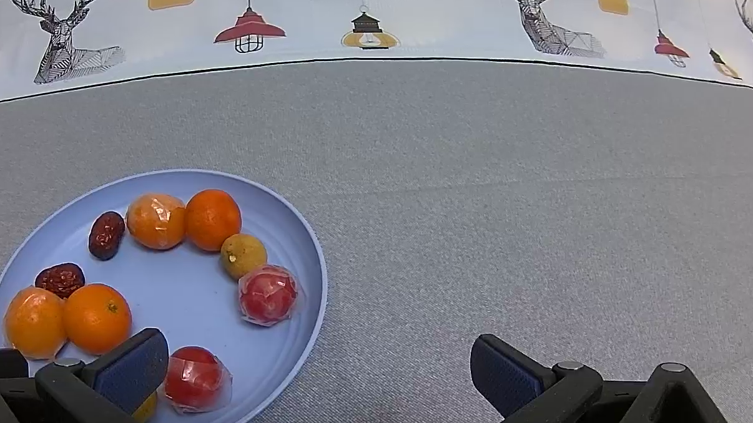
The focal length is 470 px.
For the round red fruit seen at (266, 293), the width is 0.030 m.
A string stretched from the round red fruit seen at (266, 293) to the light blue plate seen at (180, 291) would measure 0.065 m.
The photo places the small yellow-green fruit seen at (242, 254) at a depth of 0.258 m.
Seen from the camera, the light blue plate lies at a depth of 0.265 m.
